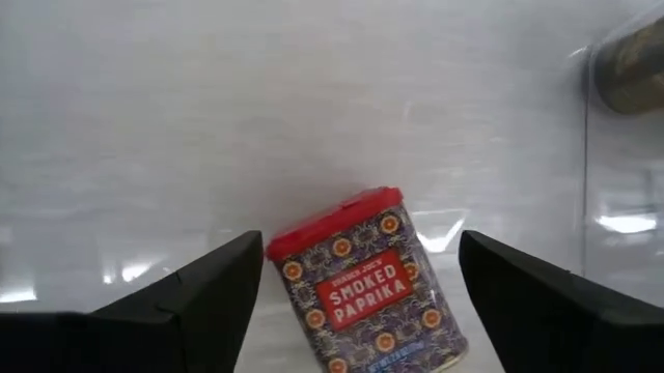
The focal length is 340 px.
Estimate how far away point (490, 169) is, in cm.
20.1
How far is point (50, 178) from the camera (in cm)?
17.2
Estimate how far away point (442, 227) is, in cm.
19.6
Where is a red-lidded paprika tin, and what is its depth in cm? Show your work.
Pixel: (349, 258)
Edges: (302, 325), (431, 267)
Size in pixels = √((431 − 302)² + (325 − 267)²) = 141 px
Real size ≈ 5.8 cm
Depth = focal length × real size ÷ size in pixels = 340 × 5.8 ÷ 141 = 14.0 cm
